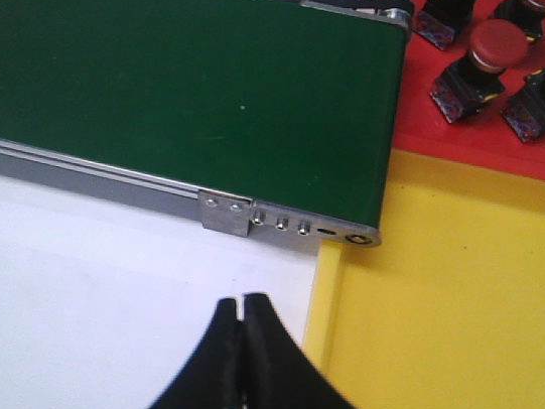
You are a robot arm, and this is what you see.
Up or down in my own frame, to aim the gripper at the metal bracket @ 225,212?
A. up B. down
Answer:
B
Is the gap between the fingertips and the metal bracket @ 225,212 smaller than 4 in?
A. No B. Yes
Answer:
A
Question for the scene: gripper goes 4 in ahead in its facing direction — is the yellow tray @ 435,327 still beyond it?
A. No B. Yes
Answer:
B
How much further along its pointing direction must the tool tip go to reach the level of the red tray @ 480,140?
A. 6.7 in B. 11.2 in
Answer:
B
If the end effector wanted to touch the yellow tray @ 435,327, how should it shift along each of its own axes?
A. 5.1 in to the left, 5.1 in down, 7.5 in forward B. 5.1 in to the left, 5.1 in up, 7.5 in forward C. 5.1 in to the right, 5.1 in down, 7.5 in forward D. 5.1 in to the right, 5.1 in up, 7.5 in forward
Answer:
C
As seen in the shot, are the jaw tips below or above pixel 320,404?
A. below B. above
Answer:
B
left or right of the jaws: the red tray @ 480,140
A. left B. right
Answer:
B
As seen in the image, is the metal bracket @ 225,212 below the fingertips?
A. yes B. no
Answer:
B
